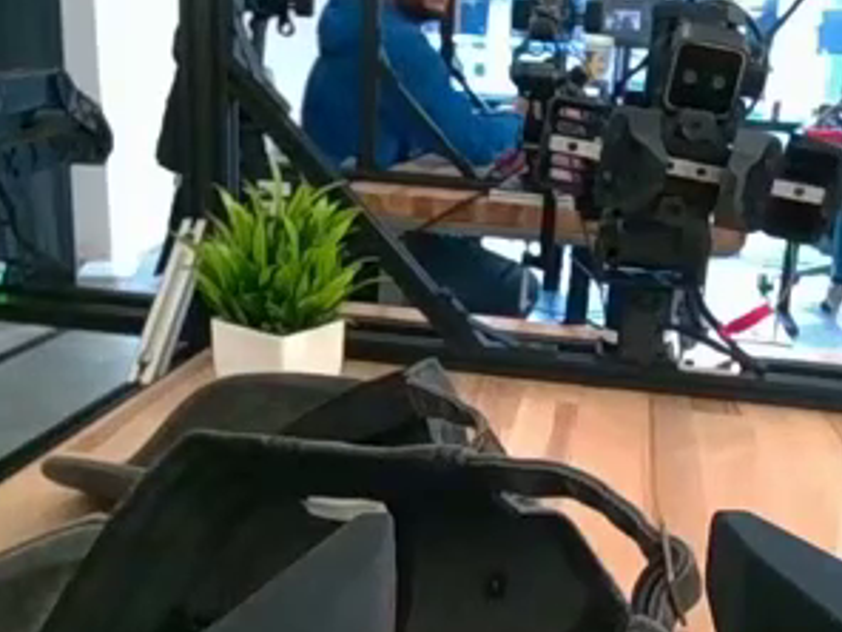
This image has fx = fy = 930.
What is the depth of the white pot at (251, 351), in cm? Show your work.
Actual span ≈ 8.7 cm
Opposite edges: (214, 348), (342, 348)
Span in the image = 342 - 214 = 128 px
Depth = focal length · actual span / span in the image = 930 · 8.7 / 128 = 63.2 cm
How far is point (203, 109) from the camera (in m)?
0.744
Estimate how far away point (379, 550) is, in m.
0.097
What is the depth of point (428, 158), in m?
2.273
